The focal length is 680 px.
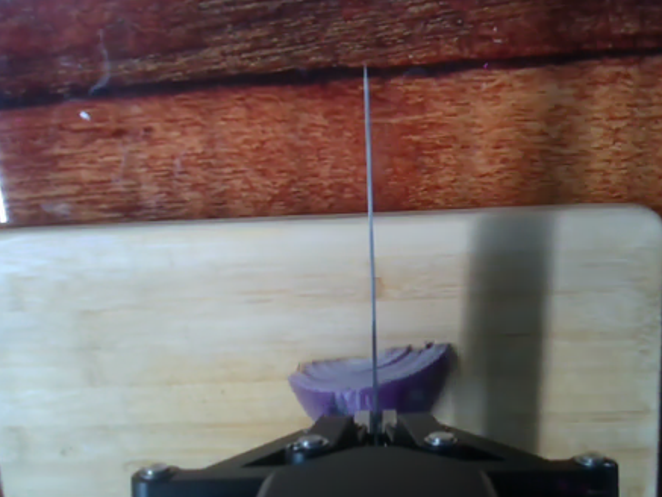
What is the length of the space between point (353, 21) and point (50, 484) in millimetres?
276

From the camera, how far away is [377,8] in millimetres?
305

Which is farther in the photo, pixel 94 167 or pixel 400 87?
pixel 94 167

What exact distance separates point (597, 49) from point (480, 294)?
0.401ft

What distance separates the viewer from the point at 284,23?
31.2 centimetres

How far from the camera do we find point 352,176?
1.067ft

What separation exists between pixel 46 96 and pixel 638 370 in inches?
12.06

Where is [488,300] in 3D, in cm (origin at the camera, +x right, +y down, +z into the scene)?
(7.3, 2.4, 31.3)

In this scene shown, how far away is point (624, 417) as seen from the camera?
31.8 centimetres

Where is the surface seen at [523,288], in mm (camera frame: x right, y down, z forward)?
(89, 19, 310)

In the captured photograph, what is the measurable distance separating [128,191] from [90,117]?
0.04 m

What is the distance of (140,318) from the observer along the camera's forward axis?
0.34 metres

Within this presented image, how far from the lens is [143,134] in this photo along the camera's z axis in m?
0.33

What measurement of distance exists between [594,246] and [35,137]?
0.27 m

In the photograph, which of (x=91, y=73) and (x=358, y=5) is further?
(x=91, y=73)

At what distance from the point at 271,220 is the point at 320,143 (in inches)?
1.69

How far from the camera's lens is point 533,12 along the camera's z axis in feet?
0.97

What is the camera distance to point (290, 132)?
12.77 inches

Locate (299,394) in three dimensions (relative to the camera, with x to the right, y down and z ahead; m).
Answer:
(-0.014, 0.063, 0.300)

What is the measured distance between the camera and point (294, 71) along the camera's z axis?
31.7cm

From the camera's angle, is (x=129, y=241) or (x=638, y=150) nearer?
(x=638, y=150)
